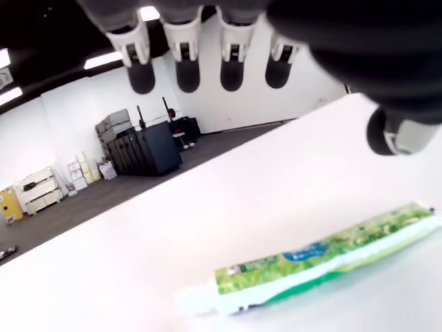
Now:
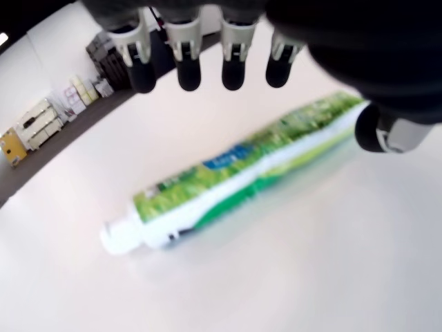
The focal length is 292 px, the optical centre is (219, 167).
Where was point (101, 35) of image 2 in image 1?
[112, 117]
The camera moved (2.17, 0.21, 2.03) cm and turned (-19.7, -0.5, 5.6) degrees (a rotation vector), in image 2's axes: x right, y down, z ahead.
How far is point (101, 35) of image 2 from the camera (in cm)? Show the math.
In image 1: (112, 117)
Lens distortion: too large to triangulate
Depth ≈ 435.5 cm
